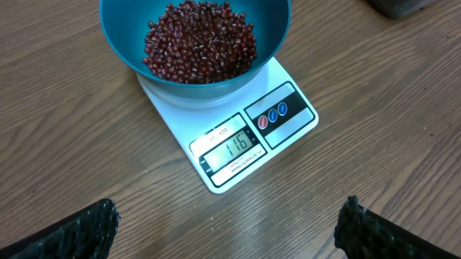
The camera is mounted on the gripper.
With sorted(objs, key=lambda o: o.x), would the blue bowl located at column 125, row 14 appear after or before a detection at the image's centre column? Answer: before
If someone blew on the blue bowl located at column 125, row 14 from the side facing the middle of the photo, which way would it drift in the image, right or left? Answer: left
